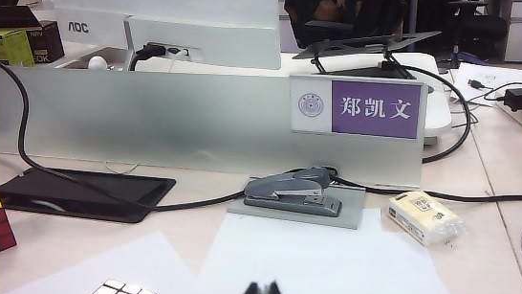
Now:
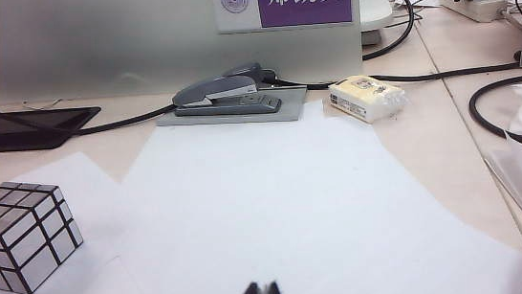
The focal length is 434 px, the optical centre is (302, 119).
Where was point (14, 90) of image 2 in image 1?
[99, 150]
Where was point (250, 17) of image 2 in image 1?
[322, 122]
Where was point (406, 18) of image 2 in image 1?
[463, 120]
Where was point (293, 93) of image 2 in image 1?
[353, 195]
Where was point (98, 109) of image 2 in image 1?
[174, 182]
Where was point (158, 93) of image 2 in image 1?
[227, 172]
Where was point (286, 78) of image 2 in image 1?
[346, 176]
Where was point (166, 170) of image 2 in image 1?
[237, 269]
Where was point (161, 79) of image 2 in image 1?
[231, 160]
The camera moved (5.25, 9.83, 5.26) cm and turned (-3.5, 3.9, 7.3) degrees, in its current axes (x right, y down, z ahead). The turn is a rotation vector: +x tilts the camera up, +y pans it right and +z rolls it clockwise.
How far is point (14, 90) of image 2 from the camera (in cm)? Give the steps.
Same point in image 1: (99, 150)
Lens distortion: small
Corrected for the turn = (99, 150) rotated by (3.5, -3.9, -7.3) degrees = (67, 152)
Disparity in y = 152 - 90 = 62 px
Pixels from centre = 152 - 119 = 33 px
Depth = (focal length * move down - pixels from centre * move ahead) / disparity = (434 * 9.83 - 33 * 5.26) / 62 = (4266.22 - 173.58) / 62 = 4092.64 / 62 = 66.0 cm
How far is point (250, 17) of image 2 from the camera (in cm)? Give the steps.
Same point in image 1: (322, 122)
Lens distortion: small
Corrected for the turn = (322, 122) rotated by (3.5, -3.9, -7.3) degrees = (291, 95)
Disparity in y = 95 - 17 = 78 px
Pixels from centre = 95 - 119 = -24 px
Depth = (focal length * move down - pixels from centre * move ahead) / disparity = (434 * 9.83 - (-24) * 5.26) / 78 = (4266.22 - (-126.24)) / 78 = 4392.46 / 78 = 56.3 cm
